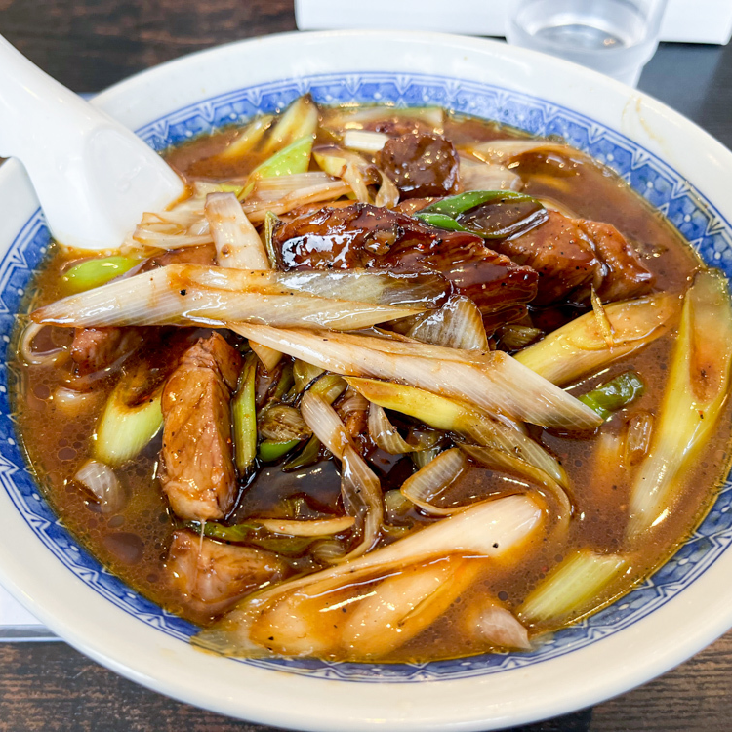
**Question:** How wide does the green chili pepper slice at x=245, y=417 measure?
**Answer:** 0.005 m

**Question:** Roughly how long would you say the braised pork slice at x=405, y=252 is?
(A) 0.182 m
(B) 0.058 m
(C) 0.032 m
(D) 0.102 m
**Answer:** B

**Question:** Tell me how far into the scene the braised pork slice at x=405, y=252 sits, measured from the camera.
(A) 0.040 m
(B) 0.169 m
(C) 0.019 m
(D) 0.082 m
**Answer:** B

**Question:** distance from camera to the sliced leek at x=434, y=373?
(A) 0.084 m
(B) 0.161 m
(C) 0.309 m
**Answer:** B

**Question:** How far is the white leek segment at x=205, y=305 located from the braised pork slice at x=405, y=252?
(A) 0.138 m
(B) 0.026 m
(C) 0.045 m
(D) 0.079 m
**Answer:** C

